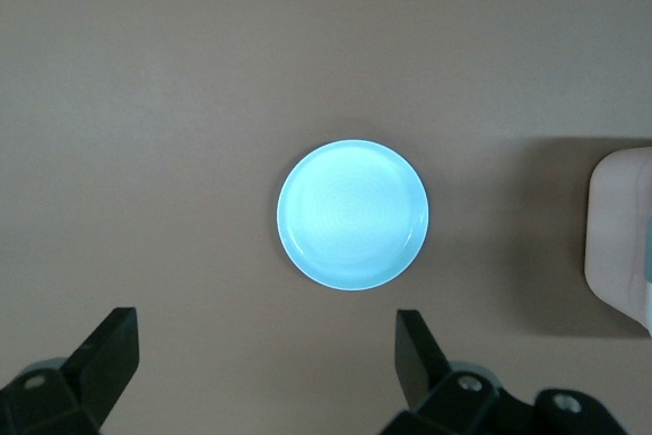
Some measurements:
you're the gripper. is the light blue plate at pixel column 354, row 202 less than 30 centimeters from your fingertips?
No

